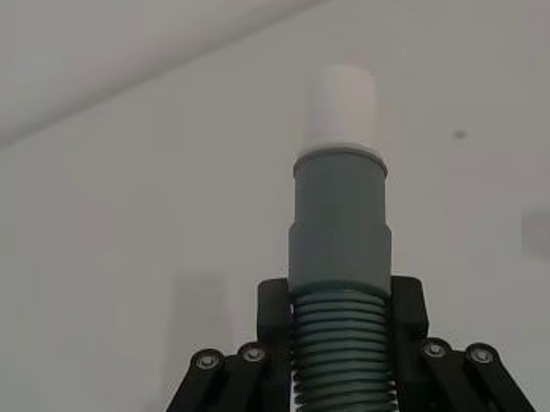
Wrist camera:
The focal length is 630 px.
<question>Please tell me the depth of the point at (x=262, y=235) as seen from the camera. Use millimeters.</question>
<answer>Maybe 278 millimeters.</answer>
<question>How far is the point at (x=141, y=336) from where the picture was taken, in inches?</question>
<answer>9.9 inches from the camera.</answer>
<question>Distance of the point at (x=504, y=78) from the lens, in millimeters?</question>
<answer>Estimated at 333 millimeters.</answer>
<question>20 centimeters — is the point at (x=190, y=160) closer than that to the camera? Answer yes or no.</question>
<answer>No.</answer>
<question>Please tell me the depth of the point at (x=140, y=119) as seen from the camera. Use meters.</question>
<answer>Maybe 0.333 meters.</answer>
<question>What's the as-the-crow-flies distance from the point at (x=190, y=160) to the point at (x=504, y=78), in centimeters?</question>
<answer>About 17.4 centimeters, straight-line.</answer>
